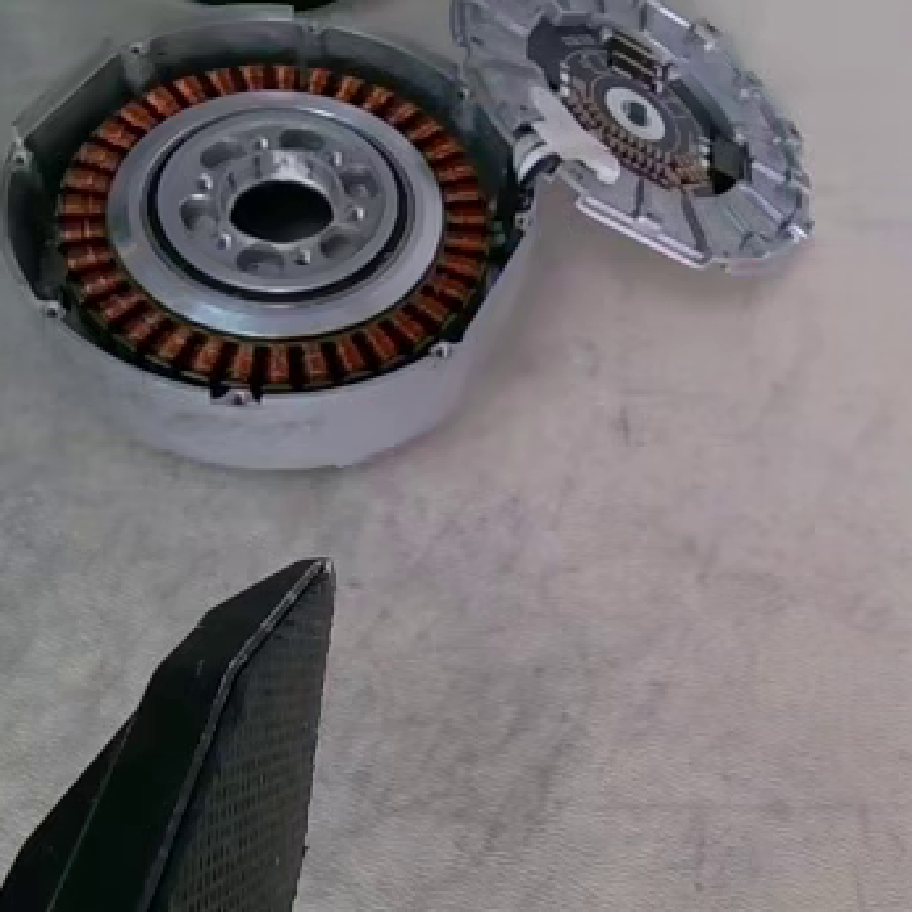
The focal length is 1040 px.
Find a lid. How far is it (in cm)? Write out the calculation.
Pixel: (618, 93)
Edge pixels: (456, 0), (811, 225)
Span in pixels = √((811 - 456)² + (225 - 0)²) = 420 px
Actual span ≈ 9.1 cm
Distance from the camera = focal length · actual span / span in pixels = 1040 · 9.1 / 420 = 22.5 cm
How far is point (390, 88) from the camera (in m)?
0.213
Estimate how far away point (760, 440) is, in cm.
20.8
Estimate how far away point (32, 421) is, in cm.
17.9
